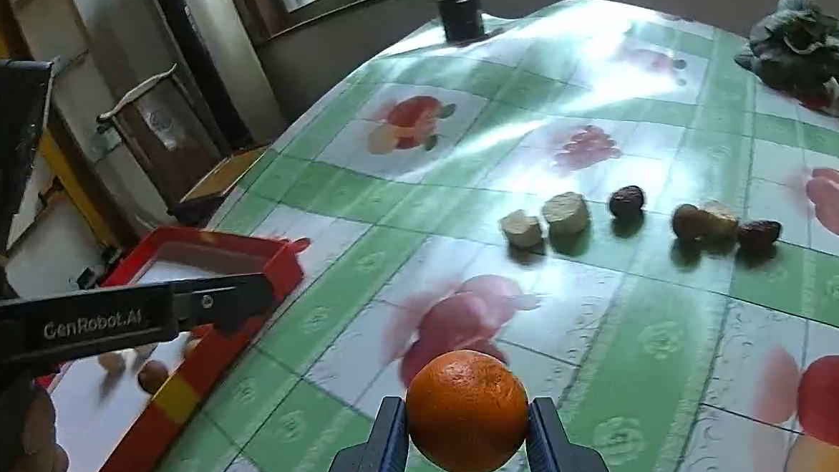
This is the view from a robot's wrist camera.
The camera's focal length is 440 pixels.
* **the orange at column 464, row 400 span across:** 3.3 cm
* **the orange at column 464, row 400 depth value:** 10.9 cm
